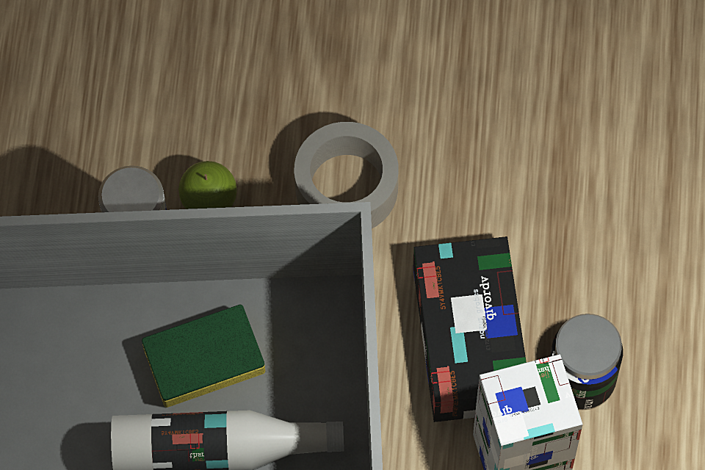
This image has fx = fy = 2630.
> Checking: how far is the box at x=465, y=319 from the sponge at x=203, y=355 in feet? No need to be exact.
about 1 foot
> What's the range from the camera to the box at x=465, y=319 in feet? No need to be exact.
about 9 feet
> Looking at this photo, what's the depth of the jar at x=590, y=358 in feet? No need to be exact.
about 9 feet
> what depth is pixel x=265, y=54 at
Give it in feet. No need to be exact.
about 9 feet
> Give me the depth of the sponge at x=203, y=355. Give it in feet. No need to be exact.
about 9 feet
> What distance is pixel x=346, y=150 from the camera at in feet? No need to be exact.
about 9 feet
